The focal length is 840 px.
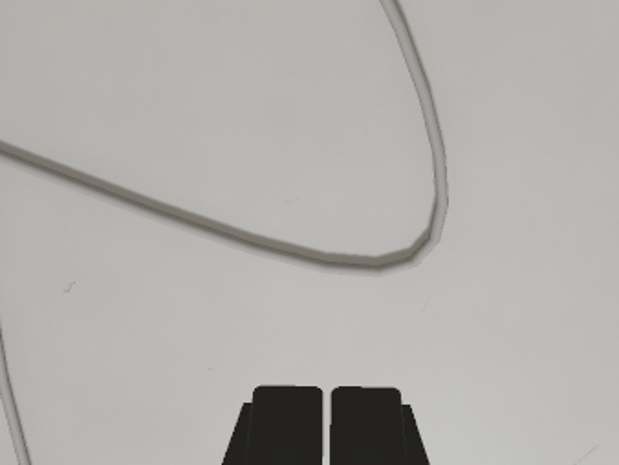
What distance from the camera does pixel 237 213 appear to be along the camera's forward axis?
212mm

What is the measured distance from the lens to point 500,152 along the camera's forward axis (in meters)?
0.20

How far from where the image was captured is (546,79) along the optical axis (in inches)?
7.65

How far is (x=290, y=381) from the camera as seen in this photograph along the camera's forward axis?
234 mm

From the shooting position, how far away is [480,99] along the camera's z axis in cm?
19.7

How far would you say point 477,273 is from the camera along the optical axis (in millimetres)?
217

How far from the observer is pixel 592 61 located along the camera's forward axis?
0.19 meters

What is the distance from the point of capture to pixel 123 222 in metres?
0.21

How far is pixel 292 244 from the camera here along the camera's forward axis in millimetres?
216
